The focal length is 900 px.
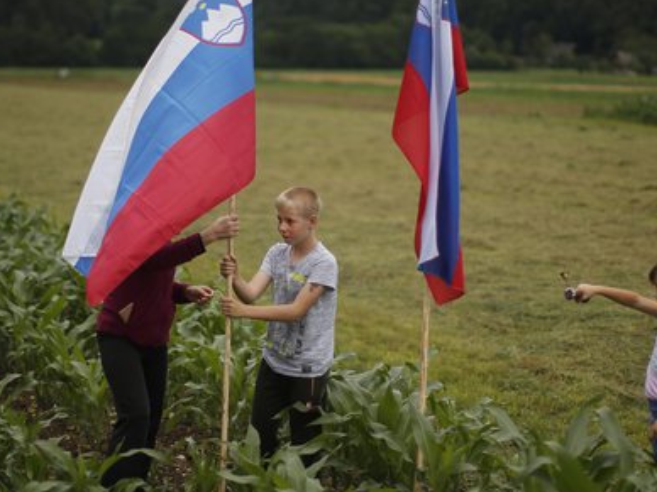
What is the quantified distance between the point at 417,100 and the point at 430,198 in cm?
57

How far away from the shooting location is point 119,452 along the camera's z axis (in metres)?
4.66

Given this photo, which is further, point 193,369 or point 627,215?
point 627,215

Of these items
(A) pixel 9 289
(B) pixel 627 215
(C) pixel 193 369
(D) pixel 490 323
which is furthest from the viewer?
(B) pixel 627 215

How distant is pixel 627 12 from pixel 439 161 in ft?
206

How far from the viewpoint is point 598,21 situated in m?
66.9

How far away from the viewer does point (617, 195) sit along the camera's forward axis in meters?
18.3

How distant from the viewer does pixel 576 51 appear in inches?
2819

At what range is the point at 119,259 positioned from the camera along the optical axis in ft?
14.6

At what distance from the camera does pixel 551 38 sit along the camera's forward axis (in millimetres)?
75800

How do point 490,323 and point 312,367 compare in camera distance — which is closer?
point 312,367

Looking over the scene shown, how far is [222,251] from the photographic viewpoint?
1311cm

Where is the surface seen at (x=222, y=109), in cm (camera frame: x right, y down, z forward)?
(-56, -73, 476)

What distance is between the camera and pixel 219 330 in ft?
24.4

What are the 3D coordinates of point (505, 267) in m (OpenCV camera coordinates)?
(2.39, 0.29, 12.30)

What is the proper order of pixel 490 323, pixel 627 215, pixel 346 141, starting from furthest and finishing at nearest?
pixel 346 141
pixel 627 215
pixel 490 323

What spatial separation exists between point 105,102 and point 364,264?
43535 mm

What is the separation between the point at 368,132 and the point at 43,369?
2871 cm

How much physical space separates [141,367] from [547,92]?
2074 inches

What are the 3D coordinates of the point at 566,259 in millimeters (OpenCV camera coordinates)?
(3323, 185, 12686)

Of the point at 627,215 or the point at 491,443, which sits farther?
the point at 627,215

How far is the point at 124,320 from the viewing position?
4598 mm

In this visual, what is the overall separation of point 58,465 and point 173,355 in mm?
1904
